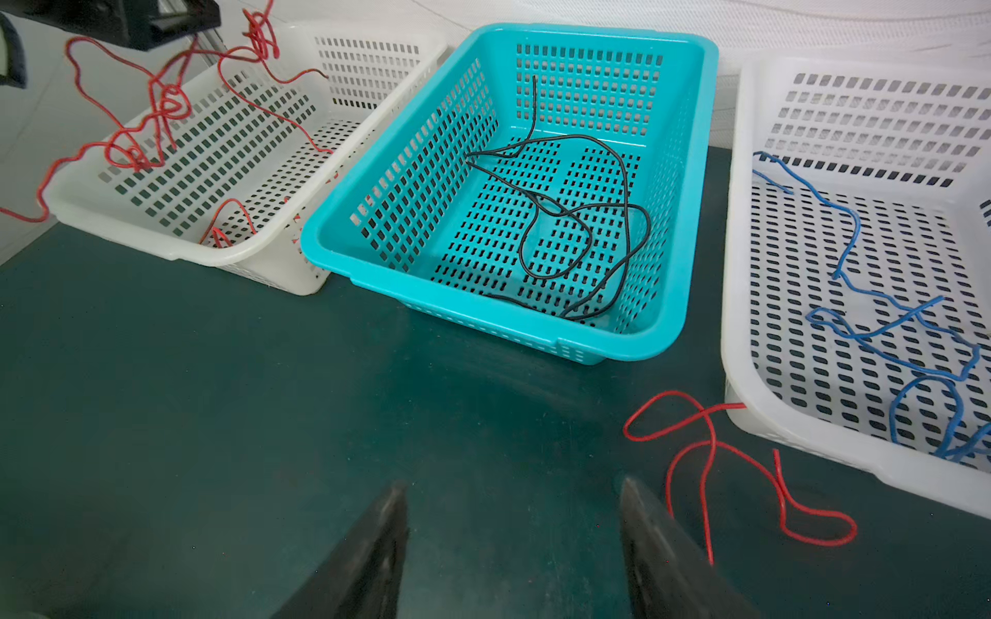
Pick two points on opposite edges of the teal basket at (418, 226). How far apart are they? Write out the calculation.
Physical size ≈ 25.8 cm
Opposite edges: (356, 164), (699, 207)
Size in pixels = √((699 - 356)² + (207 - 164)²) = 346 px
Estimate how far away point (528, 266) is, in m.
0.345
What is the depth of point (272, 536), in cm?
24.4
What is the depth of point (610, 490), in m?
0.240
